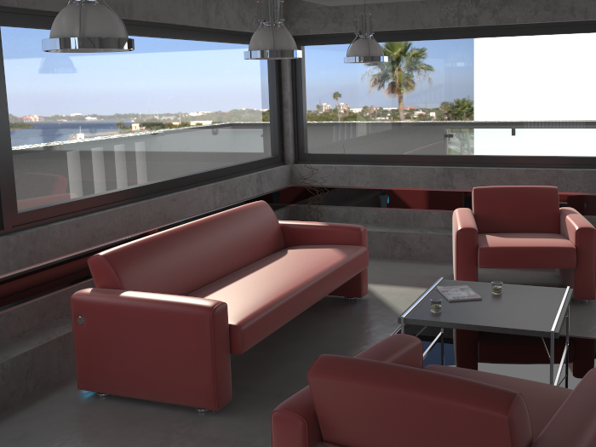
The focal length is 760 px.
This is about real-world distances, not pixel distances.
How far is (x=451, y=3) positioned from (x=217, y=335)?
16.2 ft

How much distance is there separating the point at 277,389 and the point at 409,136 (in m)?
4.35

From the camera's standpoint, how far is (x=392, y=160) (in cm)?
851

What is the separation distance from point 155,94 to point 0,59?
69.8 inches

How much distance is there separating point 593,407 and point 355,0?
4.82m

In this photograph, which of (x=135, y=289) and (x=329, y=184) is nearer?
(x=135, y=289)

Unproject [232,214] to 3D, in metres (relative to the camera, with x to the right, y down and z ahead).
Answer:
(-0.53, -0.07, 6.24)

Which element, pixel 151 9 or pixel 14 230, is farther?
pixel 151 9

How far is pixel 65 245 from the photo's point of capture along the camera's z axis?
220 inches

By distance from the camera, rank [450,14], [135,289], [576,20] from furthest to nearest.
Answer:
[450,14] > [576,20] > [135,289]

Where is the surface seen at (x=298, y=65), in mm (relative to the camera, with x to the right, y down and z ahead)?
(7, -1842, 8793)

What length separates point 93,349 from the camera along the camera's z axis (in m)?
4.76

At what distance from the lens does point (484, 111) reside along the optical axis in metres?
8.02

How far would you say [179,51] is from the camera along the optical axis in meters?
7.01

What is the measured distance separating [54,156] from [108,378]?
181 centimetres

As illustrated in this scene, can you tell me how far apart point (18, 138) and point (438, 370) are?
132 inches

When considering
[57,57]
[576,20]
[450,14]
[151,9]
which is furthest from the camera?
[450,14]

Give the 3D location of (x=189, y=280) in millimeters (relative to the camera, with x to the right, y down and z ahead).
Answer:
(-767, 404, 5447)

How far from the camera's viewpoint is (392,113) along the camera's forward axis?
27.8 feet

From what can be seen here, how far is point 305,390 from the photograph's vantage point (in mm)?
3112

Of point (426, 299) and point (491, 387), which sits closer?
point (491, 387)

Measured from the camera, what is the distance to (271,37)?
4.85 m

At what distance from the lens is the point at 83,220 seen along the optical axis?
5.75 m
